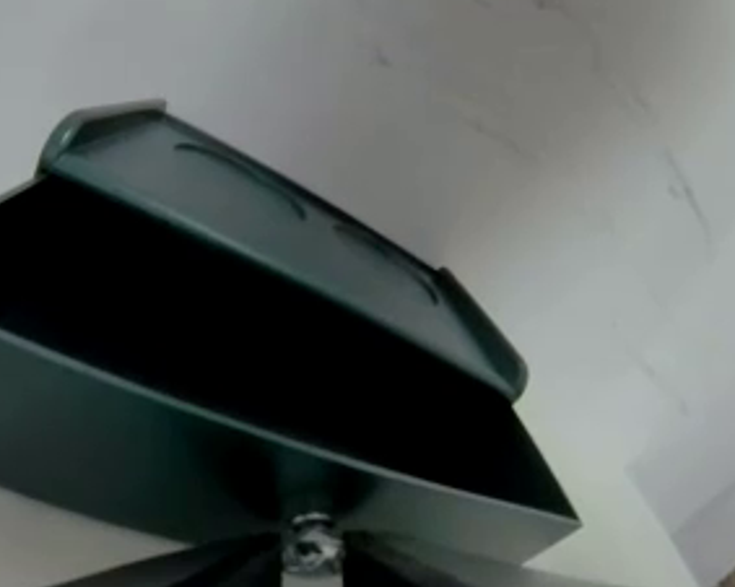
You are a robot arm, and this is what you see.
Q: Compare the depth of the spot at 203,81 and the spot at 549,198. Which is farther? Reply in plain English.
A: The spot at 549,198 is the more distant one.
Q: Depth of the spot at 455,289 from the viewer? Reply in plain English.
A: Looks like 289 mm.
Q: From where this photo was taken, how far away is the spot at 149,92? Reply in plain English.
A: Maybe 211 mm.
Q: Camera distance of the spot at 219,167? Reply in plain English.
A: The camera is 209 mm from the spot at 219,167.
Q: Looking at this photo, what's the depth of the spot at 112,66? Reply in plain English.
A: 198 mm, roughly.
